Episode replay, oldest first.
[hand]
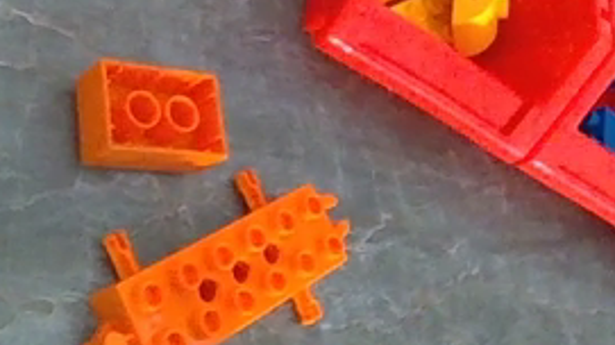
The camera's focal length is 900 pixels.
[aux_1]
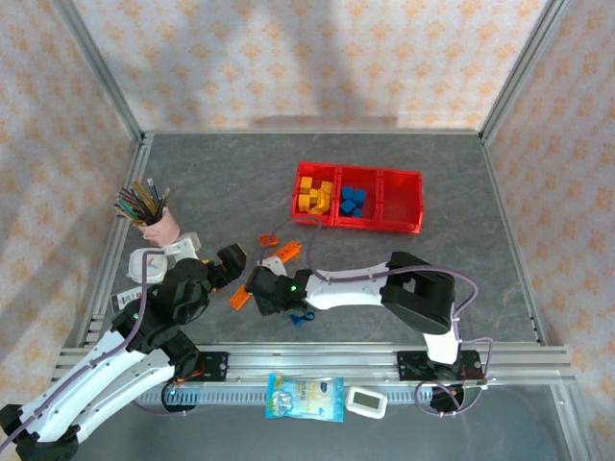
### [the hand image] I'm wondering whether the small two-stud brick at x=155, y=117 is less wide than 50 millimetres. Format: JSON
{"estimate": true}

